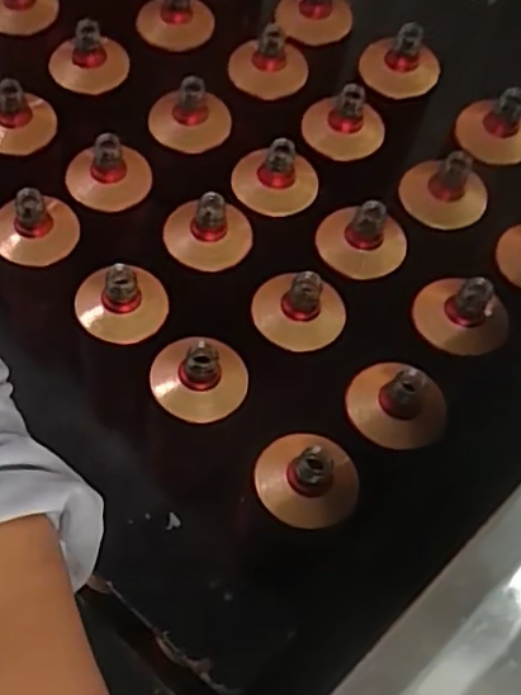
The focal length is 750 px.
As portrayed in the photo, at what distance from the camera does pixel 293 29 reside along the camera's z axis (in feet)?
2.88

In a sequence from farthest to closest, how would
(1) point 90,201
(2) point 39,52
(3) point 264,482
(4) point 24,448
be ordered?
(2) point 39,52 → (1) point 90,201 → (3) point 264,482 → (4) point 24,448

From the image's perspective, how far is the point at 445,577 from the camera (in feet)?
1.22

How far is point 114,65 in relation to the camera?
0.78 m

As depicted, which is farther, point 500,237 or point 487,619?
point 500,237

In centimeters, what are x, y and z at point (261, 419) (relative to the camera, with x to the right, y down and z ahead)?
(-0.1, 6.9, 70.7)

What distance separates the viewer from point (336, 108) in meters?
0.78

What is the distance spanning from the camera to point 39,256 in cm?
68.9

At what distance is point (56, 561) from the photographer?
296 mm

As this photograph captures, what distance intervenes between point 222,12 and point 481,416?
51.1cm

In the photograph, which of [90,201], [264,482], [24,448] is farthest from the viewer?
[90,201]

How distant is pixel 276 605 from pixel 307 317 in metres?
0.27

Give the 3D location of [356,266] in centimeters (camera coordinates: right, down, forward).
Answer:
(8.1, -6.6, 71.1)

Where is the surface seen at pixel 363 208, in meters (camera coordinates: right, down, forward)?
(0.084, -0.114, 0.707)

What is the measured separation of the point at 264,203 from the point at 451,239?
6.86 inches

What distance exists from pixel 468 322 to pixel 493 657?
1.215 feet

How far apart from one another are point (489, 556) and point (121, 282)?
366 mm

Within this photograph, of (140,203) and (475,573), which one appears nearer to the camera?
(475,573)

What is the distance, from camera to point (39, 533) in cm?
29.8

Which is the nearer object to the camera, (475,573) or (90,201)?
(475,573)

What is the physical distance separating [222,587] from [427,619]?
37.7 cm

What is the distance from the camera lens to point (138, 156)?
0.75 metres

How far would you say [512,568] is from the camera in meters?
0.38
